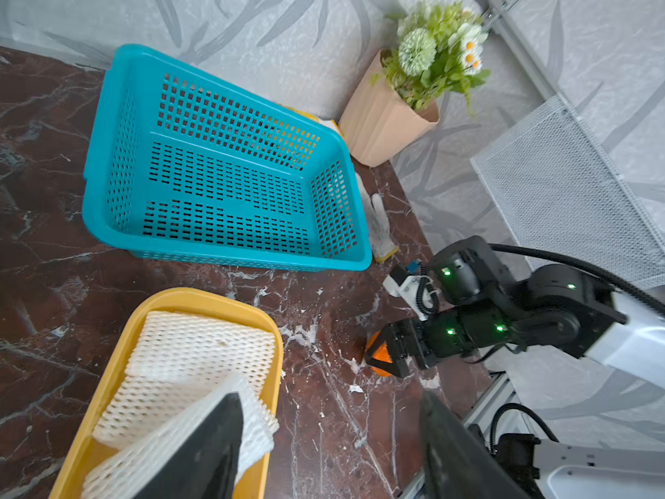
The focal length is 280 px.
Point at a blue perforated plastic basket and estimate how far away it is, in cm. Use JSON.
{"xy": [221, 181], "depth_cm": 46.5}
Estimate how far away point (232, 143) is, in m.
0.479
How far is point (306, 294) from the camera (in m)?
0.469
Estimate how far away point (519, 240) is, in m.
0.580
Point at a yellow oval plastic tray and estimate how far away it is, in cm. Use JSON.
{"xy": [188, 300], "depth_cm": 30.7}
